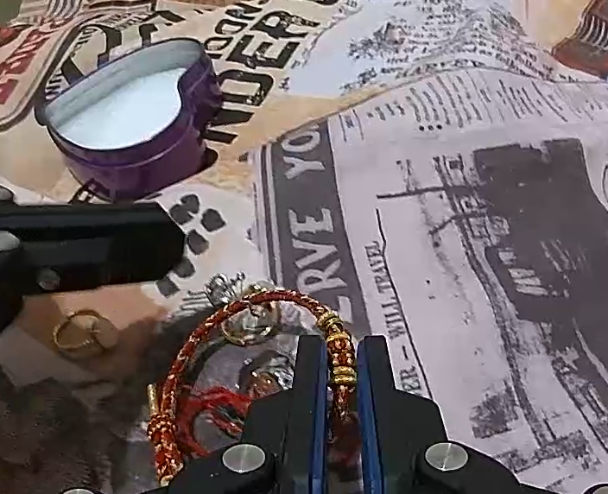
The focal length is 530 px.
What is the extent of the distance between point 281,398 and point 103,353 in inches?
3.34

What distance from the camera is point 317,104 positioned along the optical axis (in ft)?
0.923

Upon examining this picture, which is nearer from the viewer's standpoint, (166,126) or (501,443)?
(501,443)

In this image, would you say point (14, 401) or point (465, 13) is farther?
point (465, 13)

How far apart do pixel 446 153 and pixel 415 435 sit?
0.490 ft

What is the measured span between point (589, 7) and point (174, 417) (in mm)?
429

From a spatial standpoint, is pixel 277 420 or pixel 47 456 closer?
pixel 277 420

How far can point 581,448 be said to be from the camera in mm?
124

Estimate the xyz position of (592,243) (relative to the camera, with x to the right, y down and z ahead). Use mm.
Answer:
(111, 0, 185)

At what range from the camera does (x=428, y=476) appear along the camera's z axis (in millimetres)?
75

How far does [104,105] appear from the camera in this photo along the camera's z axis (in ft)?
0.922

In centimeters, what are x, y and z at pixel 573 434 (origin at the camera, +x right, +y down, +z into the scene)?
(7.4, 5.3, 12.8)

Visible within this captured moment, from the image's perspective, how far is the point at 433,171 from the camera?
0.208 metres

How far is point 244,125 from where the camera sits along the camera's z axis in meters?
0.286

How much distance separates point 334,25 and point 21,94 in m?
0.226

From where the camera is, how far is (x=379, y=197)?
20.0 centimetres

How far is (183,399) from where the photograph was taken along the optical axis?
13.9 centimetres

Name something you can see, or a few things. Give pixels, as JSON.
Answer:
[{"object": "red-and-gold corded bracelet", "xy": [210, 368]}]
